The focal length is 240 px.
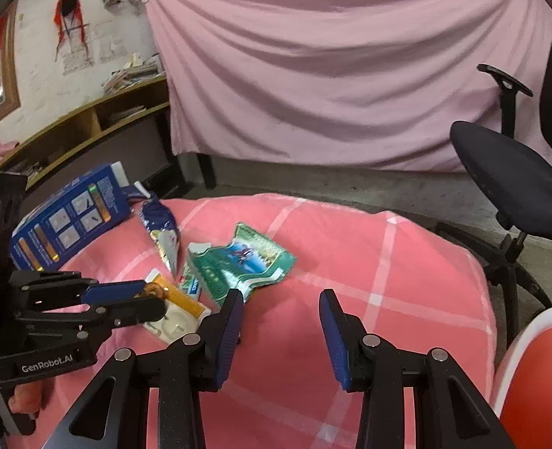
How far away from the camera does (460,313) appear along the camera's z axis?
0.13m

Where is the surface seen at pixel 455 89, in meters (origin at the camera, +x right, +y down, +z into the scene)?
(0.606, -0.468, 0.523)

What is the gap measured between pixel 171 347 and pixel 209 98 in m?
1.06

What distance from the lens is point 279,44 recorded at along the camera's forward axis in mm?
684

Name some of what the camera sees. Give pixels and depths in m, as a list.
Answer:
- green packet [242,262]: 0.191 m

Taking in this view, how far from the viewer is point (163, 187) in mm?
1354

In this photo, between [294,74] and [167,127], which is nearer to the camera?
[294,74]

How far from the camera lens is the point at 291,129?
889 mm

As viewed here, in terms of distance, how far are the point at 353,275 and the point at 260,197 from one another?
5.91 inches

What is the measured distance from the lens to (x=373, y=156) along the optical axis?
0.80 metres

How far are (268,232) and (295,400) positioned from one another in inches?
5.92

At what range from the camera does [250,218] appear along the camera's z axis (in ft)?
0.80

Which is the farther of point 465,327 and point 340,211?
point 340,211

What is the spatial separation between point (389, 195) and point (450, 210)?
299mm

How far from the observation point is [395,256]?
179mm

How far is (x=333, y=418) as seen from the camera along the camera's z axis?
0.290 ft

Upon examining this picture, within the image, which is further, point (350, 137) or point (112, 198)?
point (350, 137)

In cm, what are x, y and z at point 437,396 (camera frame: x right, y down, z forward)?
(4.6, 4.8, 4.1)
